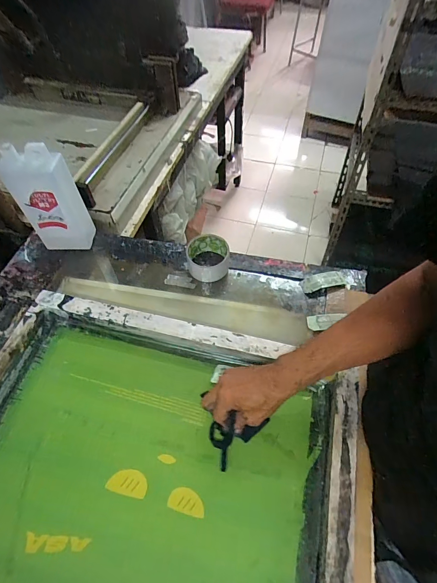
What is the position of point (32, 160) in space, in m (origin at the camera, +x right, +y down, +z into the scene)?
(-0.300, -0.210, 0.526)

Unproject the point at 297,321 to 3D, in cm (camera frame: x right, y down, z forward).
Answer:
(14.8, 5.6, 61.5)

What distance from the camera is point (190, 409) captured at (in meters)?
0.504

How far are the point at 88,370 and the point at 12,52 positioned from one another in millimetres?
935

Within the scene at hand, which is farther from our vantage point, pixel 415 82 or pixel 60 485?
pixel 415 82

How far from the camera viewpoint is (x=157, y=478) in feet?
1.488

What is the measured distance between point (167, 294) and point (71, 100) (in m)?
0.759

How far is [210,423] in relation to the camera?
49.0cm

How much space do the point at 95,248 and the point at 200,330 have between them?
1.015 ft

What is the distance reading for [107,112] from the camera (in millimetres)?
1010

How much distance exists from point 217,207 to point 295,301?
1.310m

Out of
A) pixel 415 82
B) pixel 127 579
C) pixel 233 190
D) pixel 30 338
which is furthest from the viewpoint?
pixel 233 190

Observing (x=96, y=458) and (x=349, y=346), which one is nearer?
(x=349, y=346)

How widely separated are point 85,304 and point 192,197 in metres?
0.744

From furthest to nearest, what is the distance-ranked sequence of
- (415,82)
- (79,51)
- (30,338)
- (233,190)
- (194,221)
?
(233,190), (194,221), (415,82), (79,51), (30,338)

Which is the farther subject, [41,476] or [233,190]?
[233,190]

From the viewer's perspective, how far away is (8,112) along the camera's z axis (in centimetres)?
91.7

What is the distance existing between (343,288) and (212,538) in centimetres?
45.1

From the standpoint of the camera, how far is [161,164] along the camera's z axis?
913 mm

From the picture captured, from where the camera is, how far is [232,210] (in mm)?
1996

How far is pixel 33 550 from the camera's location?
1.342 ft

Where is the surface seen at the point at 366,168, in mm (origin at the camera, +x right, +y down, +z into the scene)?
(546, -453, 1206)

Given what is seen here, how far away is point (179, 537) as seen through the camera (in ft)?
1.371
